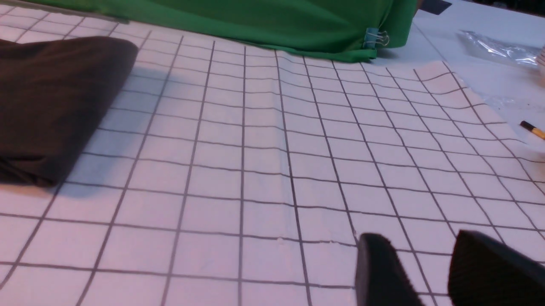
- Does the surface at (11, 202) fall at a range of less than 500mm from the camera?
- yes
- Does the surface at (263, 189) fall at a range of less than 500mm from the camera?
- yes
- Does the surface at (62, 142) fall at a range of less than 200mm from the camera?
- no
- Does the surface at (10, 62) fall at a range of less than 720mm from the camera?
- yes
